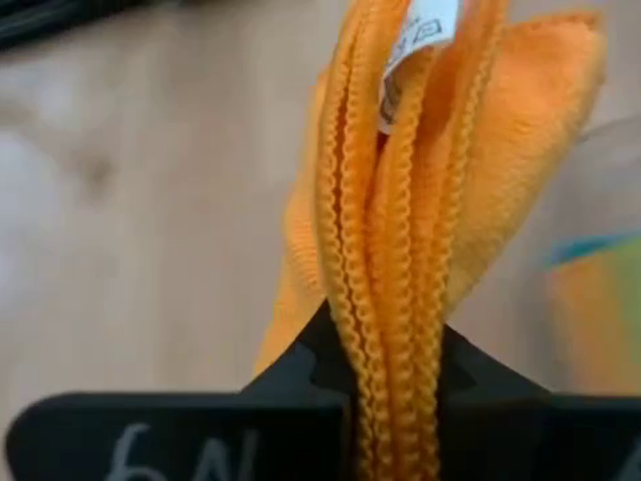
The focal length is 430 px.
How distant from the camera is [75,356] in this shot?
0.327 meters

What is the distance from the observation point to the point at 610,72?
1.013 feet

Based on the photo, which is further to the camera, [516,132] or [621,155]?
[621,155]

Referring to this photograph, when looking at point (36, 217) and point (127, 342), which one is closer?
point (127, 342)

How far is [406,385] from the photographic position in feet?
0.225

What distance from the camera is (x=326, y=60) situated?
1.215ft

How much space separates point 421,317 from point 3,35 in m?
0.582

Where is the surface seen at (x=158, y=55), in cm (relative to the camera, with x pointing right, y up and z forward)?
(-15.8, 18.0, 42.0)

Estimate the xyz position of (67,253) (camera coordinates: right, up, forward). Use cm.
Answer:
(-21.3, -1.1, 36.2)

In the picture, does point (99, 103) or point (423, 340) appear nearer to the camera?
point (423, 340)

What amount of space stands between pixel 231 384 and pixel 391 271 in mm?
245

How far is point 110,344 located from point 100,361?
0.54 inches

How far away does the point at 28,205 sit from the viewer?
0.391 metres

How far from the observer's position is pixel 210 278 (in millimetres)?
324

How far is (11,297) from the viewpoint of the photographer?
1.181ft

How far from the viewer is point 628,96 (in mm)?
300

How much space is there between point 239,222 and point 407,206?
0.869 feet

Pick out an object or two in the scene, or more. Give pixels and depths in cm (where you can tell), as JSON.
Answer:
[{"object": "folded orange towel", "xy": [390, 273], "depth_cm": 7.8}, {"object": "white label", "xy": [415, 38]}]
